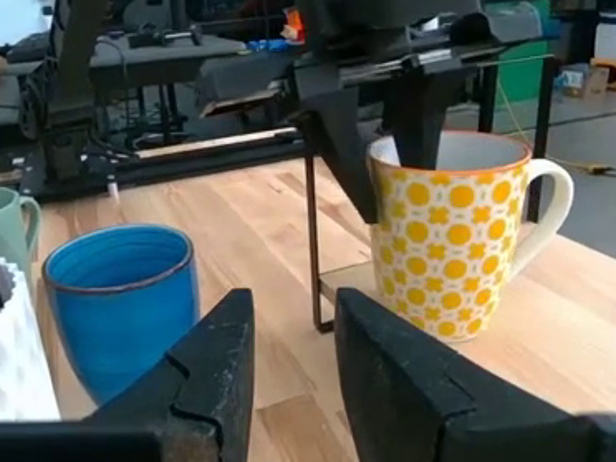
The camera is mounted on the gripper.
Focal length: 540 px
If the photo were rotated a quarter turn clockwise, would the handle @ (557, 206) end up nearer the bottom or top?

bottom

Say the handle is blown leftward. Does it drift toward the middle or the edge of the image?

the middle

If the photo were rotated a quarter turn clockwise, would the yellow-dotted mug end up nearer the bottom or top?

bottom

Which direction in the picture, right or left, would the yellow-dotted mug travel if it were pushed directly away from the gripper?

right

